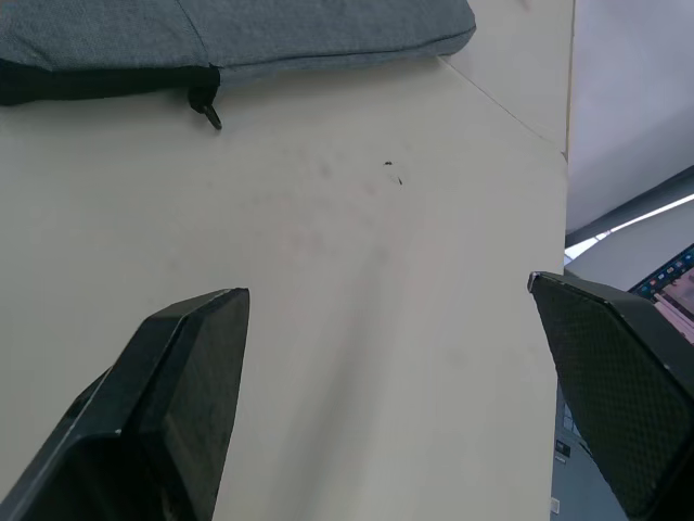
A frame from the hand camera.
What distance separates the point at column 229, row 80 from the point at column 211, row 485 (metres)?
0.144
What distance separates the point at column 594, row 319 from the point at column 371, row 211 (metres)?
0.147
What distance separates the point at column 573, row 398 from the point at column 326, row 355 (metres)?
0.103
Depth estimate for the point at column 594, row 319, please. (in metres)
0.075
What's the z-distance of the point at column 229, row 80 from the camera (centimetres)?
16.5
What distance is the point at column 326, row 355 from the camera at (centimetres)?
17.2
